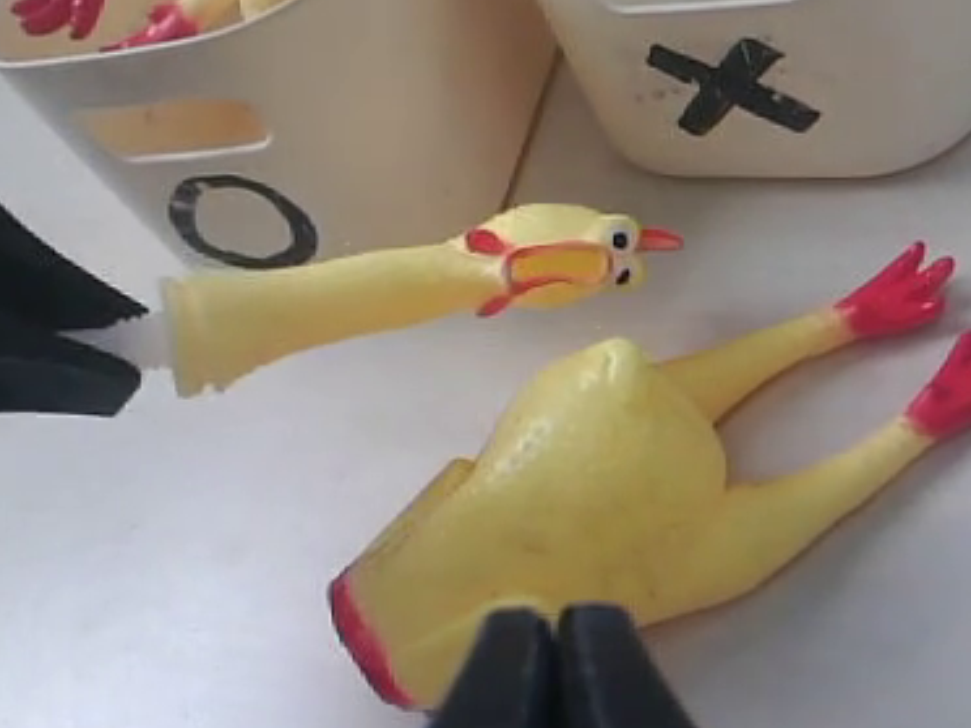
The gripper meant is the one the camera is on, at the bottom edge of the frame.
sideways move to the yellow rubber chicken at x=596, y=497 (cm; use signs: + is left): -1.5
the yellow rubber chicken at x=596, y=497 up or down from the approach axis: down
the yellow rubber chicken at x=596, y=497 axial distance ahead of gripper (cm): 22.9
